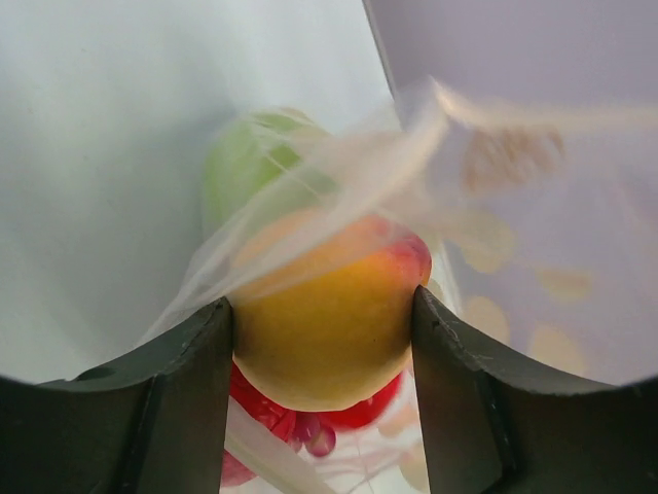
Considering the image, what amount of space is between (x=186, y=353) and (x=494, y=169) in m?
0.43

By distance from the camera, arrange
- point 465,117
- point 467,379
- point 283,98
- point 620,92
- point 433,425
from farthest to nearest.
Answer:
point 465,117
point 620,92
point 283,98
point 433,425
point 467,379

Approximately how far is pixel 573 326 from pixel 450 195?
210 mm

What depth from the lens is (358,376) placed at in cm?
12.7

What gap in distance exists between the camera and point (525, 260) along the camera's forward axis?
1.526 ft

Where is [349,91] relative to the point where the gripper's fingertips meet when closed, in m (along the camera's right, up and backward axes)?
(0.017, 0.154, -0.205)

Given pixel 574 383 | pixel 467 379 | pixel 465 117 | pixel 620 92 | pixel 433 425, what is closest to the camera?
pixel 574 383

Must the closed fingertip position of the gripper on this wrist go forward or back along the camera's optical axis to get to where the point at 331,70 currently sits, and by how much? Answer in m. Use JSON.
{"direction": "forward", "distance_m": 0.190}

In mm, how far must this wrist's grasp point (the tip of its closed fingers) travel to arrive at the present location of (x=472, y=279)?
394

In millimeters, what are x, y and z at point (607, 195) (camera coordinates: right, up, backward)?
(276, 50, -397)

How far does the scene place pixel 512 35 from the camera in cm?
39.8

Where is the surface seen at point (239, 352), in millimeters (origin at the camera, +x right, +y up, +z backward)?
(-30, -35, -130)

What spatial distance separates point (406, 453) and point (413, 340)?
0.26 metres

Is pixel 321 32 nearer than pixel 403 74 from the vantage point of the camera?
Yes

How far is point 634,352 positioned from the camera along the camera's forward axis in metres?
0.43

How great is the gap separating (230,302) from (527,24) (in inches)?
16.28

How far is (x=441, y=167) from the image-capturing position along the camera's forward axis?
455 mm

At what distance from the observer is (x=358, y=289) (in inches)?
4.90

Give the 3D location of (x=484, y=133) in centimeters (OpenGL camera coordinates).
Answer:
(16.9, 12.3, -44.1)

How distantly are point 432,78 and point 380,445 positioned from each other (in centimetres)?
38.5

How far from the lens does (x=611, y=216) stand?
400 mm

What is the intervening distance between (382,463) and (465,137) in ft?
1.12

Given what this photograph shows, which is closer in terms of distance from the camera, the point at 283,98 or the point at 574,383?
the point at 574,383

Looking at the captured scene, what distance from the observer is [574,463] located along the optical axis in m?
0.05

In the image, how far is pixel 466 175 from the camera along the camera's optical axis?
0.46 meters

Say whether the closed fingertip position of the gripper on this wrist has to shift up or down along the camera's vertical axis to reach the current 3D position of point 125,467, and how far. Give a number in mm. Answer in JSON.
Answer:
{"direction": "down", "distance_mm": 19}

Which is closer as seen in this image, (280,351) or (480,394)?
(480,394)
